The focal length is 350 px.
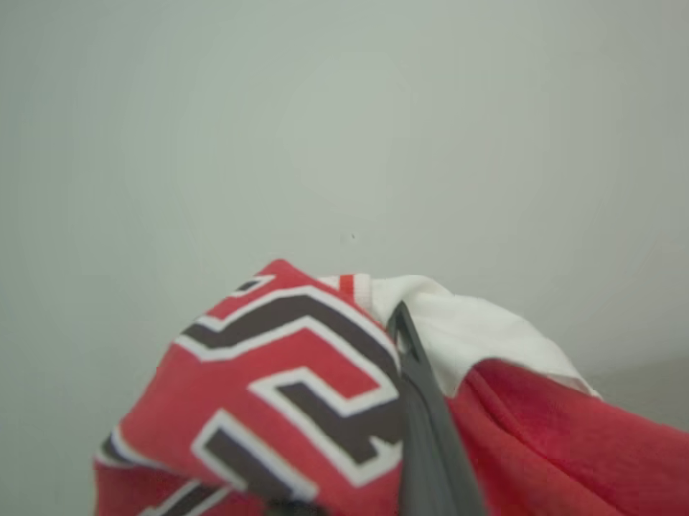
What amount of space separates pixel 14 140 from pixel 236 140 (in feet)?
1.143

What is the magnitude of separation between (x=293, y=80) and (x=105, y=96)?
28.8cm

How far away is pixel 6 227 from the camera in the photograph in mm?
614

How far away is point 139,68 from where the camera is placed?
1.881ft

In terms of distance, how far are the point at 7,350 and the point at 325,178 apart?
63.6 centimetres

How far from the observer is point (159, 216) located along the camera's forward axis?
0.604 m

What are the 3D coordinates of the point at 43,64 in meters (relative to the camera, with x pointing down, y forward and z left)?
(-0.295, 0.577, 0.457)

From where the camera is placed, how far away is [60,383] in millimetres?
646

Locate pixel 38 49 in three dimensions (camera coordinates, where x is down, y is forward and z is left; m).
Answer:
(-0.315, 0.573, 0.463)

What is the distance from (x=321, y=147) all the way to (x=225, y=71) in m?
0.179

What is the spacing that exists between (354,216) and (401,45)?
10.64 inches

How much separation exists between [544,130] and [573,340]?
380 mm

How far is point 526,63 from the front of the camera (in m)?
0.545

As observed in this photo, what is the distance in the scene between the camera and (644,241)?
56.8cm

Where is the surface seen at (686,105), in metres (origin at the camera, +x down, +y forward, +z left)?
(-0.264, 0.536, -0.578)

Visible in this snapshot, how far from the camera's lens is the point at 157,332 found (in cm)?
62.8

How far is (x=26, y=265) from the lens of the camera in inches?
24.44

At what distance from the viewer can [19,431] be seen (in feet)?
2.170
